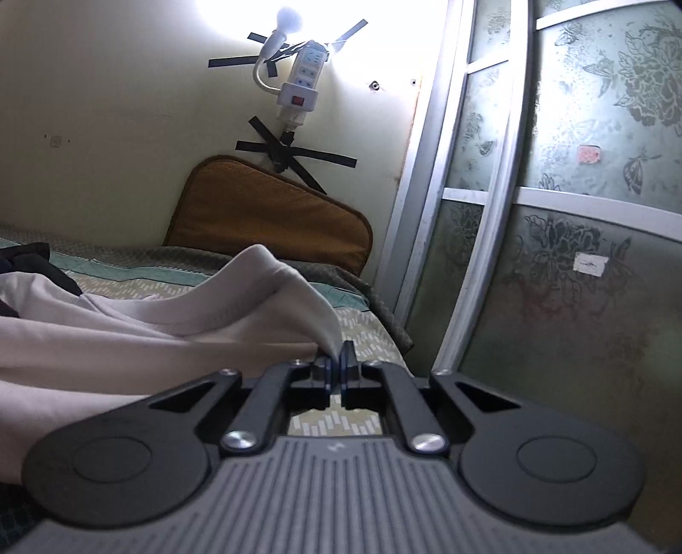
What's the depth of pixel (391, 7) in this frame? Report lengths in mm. 518mm from the camera.
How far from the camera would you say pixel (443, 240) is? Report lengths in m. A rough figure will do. The depth is 0.57m.
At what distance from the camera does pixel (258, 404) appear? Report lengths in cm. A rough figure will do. Looks like 7cm.
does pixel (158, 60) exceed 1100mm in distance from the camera no
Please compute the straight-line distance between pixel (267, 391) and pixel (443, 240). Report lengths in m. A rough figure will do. 0.55m or so.
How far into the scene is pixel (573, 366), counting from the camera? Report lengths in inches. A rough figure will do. Approximately 11in.
